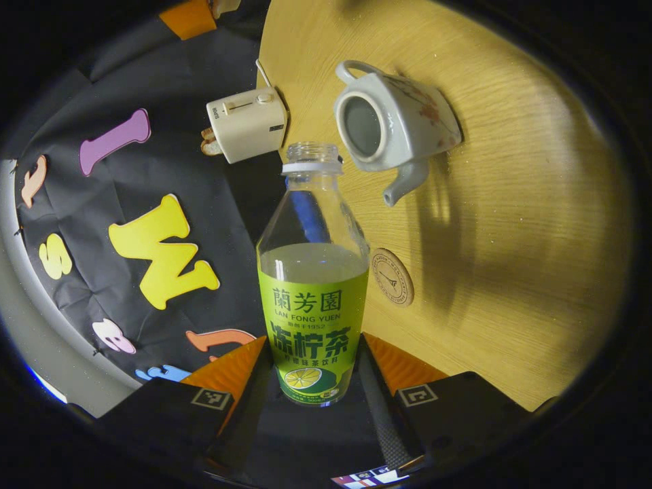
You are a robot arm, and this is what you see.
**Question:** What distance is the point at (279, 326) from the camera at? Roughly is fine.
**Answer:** 4 inches

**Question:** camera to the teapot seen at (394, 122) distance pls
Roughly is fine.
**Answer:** 4 inches

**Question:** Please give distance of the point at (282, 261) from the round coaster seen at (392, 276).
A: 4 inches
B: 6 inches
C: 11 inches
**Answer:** C: 11 inches

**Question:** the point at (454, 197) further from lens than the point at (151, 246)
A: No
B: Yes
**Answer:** A: No

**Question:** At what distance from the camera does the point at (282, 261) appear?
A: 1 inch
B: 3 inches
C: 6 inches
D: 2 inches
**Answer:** B: 3 inches

